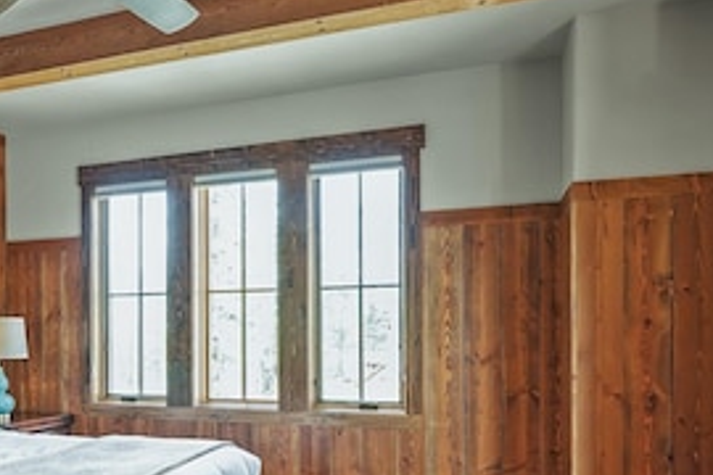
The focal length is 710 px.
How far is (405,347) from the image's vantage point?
4.16m

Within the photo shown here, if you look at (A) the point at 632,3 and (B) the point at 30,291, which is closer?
(A) the point at 632,3

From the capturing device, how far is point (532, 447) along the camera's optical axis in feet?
12.9

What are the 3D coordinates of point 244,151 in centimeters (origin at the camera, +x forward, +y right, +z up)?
(445, -73, 51)

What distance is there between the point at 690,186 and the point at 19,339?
3705 mm

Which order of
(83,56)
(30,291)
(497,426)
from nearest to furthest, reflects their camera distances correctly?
(83,56) < (497,426) < (30,291)

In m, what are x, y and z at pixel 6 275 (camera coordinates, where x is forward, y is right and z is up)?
(4.72, -2.52, -0.26)

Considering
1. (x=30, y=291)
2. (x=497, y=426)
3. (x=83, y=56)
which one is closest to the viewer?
(x=83, y=56)

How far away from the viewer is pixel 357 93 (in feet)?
14.5

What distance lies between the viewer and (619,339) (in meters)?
3.55

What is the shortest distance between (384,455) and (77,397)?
2.09 m

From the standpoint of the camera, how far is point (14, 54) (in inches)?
130

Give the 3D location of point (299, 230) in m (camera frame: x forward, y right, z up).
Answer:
(4.36, -0.38, 0.02)

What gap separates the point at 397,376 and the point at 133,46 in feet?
7.58

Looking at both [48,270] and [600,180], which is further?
[48,270]

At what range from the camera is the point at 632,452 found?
11.3 ft

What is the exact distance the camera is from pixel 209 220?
4562mm

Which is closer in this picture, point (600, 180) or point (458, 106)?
point (600, 180)

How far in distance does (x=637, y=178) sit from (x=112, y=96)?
2.86 meters

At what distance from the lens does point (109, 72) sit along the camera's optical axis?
354cm

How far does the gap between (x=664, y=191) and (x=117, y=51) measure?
2514mm

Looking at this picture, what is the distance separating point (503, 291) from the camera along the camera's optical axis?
4.09 m

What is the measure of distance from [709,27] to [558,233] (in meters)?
1.07
